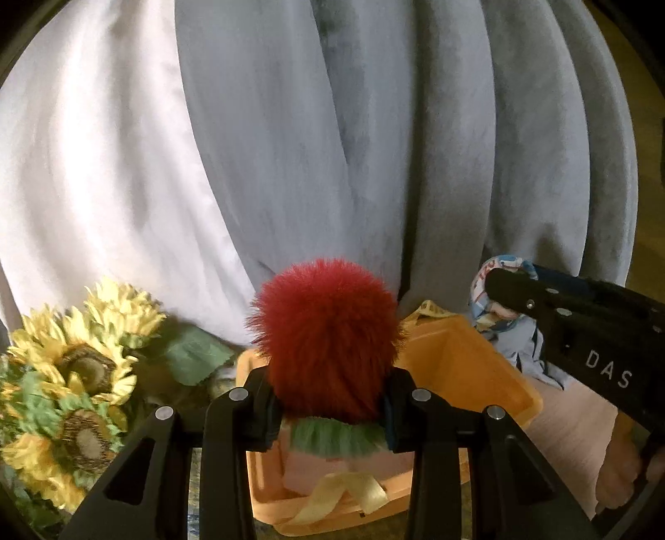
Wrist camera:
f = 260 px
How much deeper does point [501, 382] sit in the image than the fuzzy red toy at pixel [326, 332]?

The depth of point [501, 382] exceeds that of the fuzzy red toy at pixel [326, 332] by 14 centimeters.

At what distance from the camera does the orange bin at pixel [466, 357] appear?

The camera is separated from the orange bin at pixel [466, 357] by 29 centimeters.

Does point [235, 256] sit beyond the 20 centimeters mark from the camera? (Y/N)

Y

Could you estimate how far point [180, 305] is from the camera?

The distance from the camera to point [180, 305] comes out to 26 centimeters.

